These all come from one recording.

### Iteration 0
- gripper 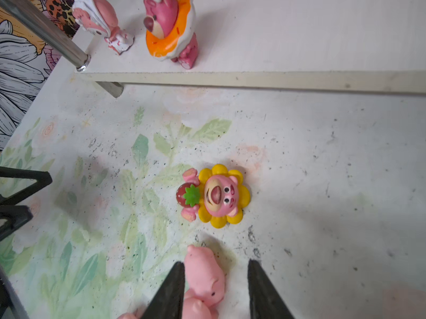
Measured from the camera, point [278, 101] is 205mm away.
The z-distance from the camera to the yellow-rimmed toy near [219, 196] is 158mm.
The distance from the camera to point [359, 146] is 157mm.
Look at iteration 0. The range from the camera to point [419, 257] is 118mm.
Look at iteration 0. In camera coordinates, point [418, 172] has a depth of 135mm.

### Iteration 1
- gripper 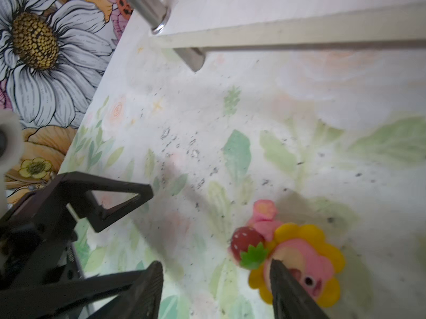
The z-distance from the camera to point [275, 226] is 111mm.
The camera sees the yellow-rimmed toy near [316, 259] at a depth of 95mm.
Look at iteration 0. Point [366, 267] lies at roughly 127mm from the camera.
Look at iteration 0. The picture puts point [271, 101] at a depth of 209mm.
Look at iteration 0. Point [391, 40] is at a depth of 113mm.
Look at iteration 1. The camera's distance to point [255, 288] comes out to 107mm.
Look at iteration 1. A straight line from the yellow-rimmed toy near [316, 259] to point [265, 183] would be 67mm long.
